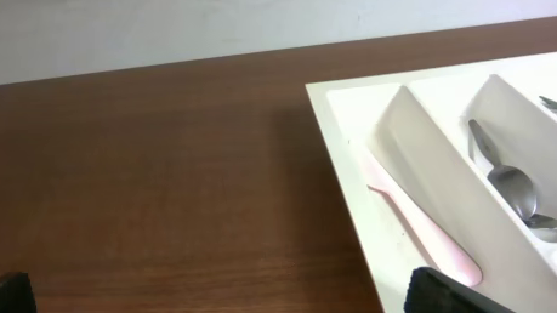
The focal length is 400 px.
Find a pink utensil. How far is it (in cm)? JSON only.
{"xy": [453, 260], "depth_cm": 26.9}
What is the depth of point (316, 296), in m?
0.265
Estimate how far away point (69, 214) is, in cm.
36.9
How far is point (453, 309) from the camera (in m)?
0.077
